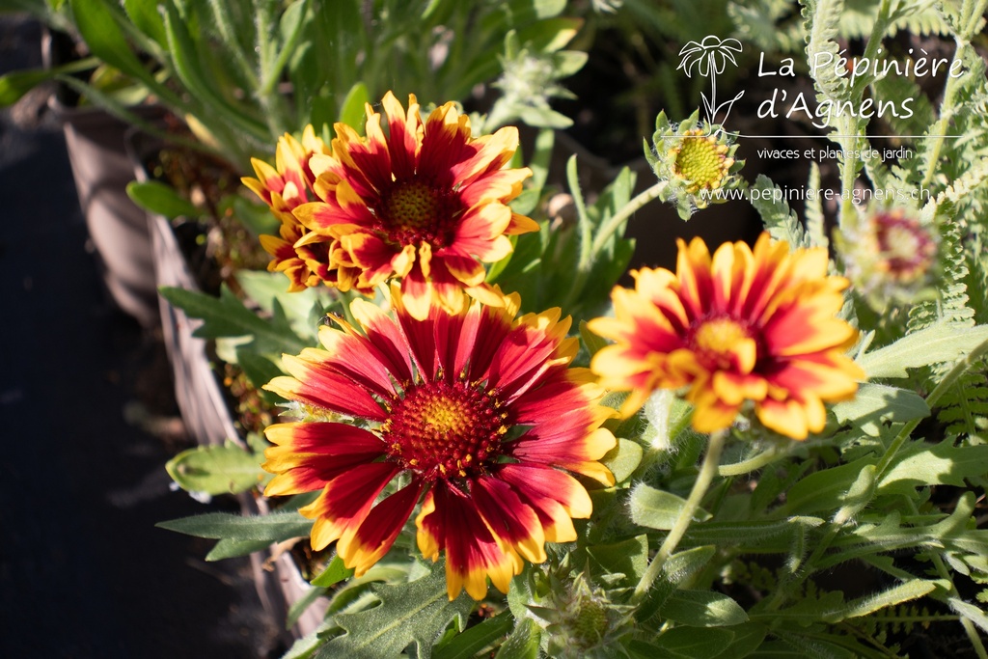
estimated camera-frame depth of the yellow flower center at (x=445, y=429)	25.7 centimetres
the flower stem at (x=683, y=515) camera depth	22.4 centimetres
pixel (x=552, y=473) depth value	25.0 centimetres
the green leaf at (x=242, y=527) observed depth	27.7 centimetres
